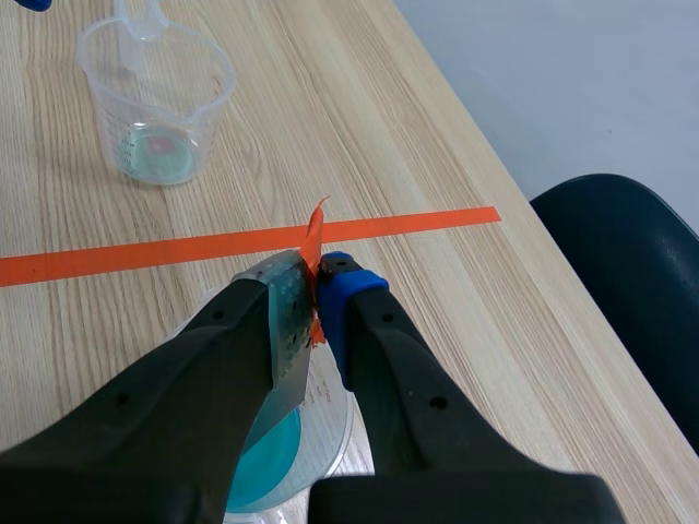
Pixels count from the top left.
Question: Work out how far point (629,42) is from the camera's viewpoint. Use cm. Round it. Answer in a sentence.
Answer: Point (629,42) has a depth from the camera of 79 centimeters.

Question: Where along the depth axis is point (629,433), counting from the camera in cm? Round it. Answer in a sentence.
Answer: Relative to the camera, point (629,433) sits at a depth of 38 centimeters.

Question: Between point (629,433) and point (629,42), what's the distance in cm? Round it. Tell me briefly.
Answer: Straight-line distance, point (629,433) to point (629,42): 74 centimeters.

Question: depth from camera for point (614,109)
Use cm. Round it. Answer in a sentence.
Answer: The depth of point (614,109) is 89 centimeters.

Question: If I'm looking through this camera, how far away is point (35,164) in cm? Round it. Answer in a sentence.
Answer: In this image, the depth of point (35,164) is roughly 30 centimeters.

